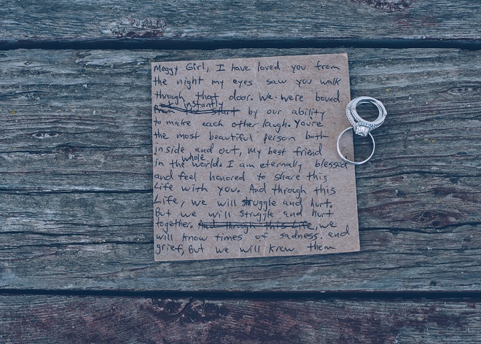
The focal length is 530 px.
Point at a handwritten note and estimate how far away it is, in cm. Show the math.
Position in the image: (252, 159)
Edge pixels: (229, 256), (275, 57)
Span in the image = √((275 − 229)² + (256 − 57)²) = 204 px
Actual span ≈ 11.8 cm
Depth = focal length × actual span ÷ span in the image = 530 × 11.8 ÷ 204 = 30.7 cm
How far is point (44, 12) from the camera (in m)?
0.317
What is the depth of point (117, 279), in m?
0.303
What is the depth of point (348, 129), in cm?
30.4
